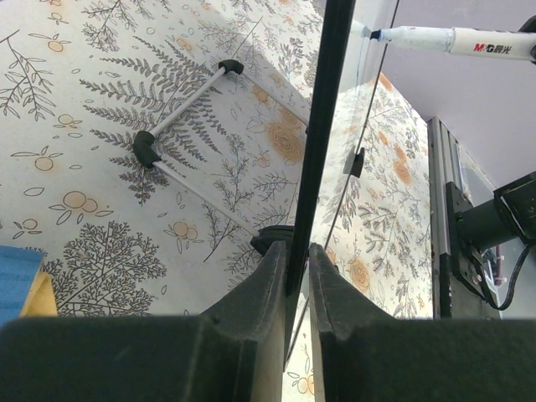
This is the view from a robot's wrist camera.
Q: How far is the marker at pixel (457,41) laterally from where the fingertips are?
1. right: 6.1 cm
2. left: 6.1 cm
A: 1
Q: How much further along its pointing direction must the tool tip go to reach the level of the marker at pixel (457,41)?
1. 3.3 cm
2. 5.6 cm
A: 2
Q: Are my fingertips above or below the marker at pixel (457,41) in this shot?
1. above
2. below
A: 2
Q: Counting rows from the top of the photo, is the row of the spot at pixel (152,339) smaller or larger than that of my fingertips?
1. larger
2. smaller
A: 1
